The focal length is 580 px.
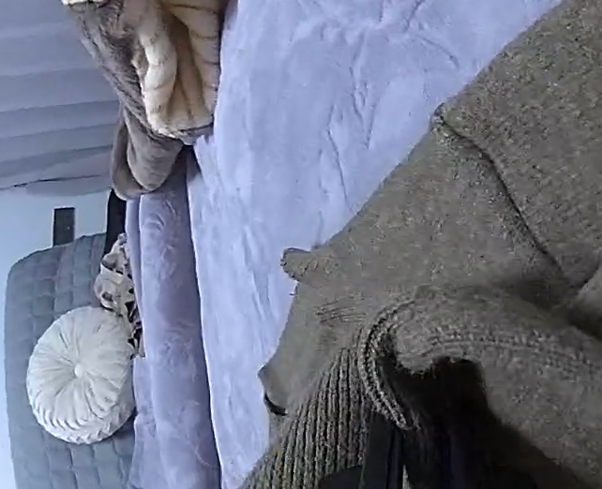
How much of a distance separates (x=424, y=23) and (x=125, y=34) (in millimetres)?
268

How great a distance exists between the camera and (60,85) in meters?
1.770

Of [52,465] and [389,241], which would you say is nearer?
[389,241]

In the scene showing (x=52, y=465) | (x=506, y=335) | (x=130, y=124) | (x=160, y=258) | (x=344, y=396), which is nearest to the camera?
(x=506, y=335)

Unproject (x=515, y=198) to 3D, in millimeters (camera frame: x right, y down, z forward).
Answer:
(42, -10, 109)

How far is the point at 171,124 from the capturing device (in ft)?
1.363

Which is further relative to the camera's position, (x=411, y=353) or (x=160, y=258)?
(x=160, y=258)

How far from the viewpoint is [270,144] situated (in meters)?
0.244

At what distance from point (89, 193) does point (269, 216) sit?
7.064ft

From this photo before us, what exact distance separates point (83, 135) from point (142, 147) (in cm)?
167.6

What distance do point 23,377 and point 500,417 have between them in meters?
1.700

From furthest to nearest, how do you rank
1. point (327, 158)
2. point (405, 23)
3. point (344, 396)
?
point (327, 158) > point (405, 23) > point (344, 396)

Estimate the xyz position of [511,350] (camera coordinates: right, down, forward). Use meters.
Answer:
(0.036, 0.018, 0.093)

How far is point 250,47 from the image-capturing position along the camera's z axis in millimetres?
263

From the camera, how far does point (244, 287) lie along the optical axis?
1.224 ft

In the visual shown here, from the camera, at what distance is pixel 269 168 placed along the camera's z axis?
25.0cm

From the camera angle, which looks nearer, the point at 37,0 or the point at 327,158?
the point at 327,158

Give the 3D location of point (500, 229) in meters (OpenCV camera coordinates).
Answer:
(0.040, -0.003, 0.113)

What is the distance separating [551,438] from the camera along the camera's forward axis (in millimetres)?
97

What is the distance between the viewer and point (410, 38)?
0.143 m

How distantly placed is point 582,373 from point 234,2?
33.5cm

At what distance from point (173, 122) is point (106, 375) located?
111.8 centimetres

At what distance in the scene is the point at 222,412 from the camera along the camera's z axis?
53.9cm
